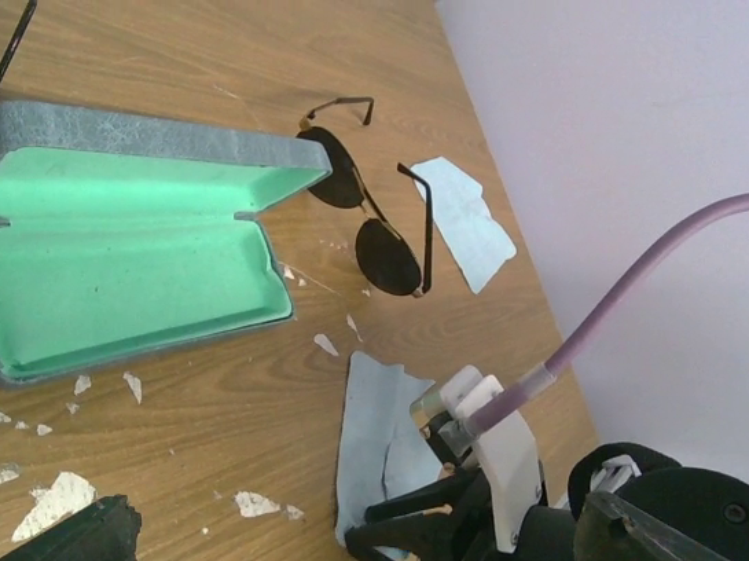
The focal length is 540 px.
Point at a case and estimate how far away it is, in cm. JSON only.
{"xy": [112, 244], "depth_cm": 26.4}
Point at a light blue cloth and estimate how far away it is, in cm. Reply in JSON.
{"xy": [481, 246], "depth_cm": 58.0}
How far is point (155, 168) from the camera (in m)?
0.216
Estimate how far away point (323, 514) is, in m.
0.314
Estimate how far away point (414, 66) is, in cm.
60.1
